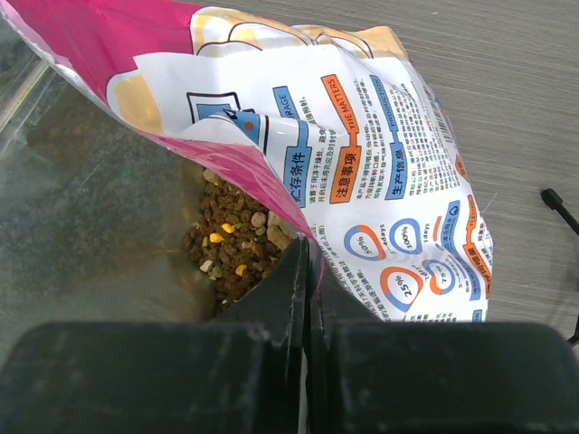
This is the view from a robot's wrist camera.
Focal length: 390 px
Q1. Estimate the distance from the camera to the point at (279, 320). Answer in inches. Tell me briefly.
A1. 3.3 inches or so.

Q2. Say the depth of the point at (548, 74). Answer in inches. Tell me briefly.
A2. Roughly 16.1 inches.

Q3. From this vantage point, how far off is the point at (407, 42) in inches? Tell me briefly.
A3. Somewhere near 16.0 inches.

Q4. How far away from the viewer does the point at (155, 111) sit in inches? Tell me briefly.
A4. Roughly 5.2 inches.

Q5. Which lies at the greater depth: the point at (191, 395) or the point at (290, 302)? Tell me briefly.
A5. The farther one is the point at (290, 302).

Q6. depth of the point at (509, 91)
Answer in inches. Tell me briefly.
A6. 16.0 inches.

